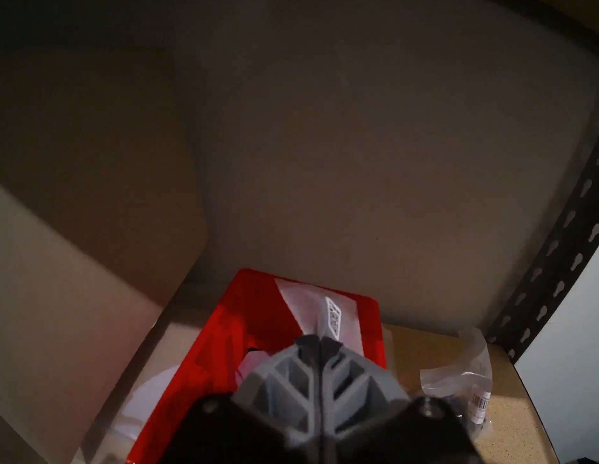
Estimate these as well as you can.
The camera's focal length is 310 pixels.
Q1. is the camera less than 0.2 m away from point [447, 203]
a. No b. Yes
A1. a

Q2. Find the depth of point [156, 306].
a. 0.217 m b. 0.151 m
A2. a

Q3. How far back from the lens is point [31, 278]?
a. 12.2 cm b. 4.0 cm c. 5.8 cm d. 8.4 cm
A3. a

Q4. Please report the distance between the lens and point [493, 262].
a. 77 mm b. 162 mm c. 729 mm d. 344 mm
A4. d

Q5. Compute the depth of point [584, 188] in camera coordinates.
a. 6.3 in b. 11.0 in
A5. b

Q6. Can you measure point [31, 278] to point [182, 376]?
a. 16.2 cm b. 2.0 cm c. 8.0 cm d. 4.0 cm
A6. c

